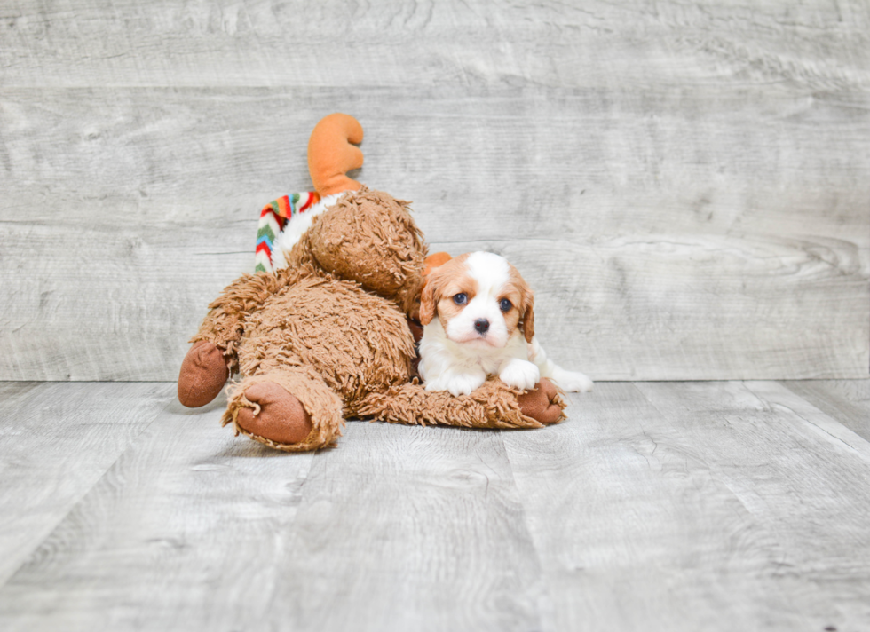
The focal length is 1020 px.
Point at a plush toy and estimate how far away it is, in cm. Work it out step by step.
Pixel: (336, 321)
Edge pixels: (274, 209), (399, 422)
Size in the image = √((399 - 274)² + (422 - 209)²) = 247 px
Physical size ≈ 25.2 cm
Distance = focal length · physical size / size in the image = 1020 · 25.2 / 247 = 104.1 cm
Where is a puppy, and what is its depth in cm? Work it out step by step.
Pixel: (482, 328)
Edge pixels: (429, 275), (585, 391)
Size in the image = √((585 - 429)² + (391 - 275)²) = 194 px
Physical size ≈ 19.4 cm
Distance = focal length · physical size / size in the image = 1020 · 19.4 / 194 = 102.0 cm
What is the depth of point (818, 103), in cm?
122.2
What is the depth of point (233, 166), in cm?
118.7
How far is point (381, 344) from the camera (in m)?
1.05
